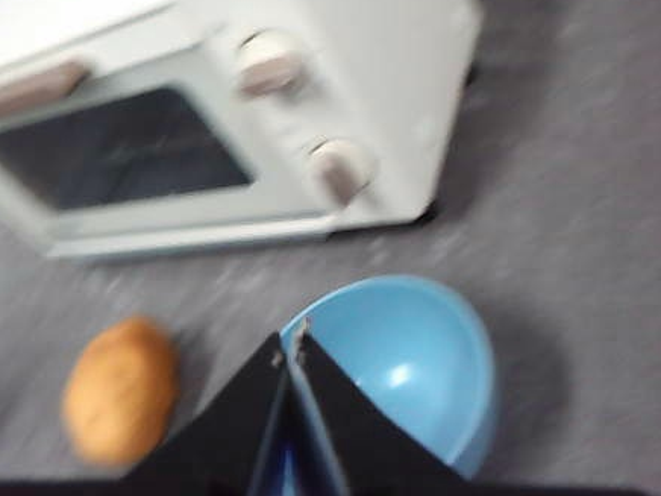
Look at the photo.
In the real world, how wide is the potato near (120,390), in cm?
Approx. 6.7 cm
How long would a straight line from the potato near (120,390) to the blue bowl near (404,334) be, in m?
Approx. 0.172 m
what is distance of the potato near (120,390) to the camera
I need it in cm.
Approx. 40.4 cm
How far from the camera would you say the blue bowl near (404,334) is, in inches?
Approx. 14.0 in
